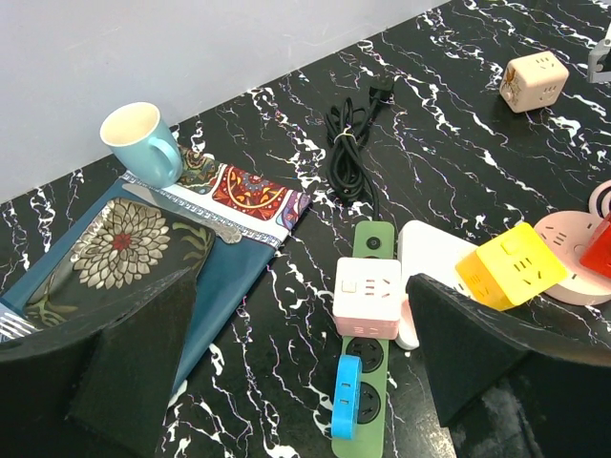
Which sits in front relative to the camera, point column 474, row 28 or point column 53, row 95? Point column 53, row 95, it seems.
Depth to point column 130, row 118, please. Roughly is fine. About 51 cm from the camera.
So which is further, point column 156, row 233 or point column 35, row 443? Point column 156, row 233 is the farther one.
Between point column 130, row 118 and point column 474, row 28, what's the distance? Roughly is fine. ~59 cm
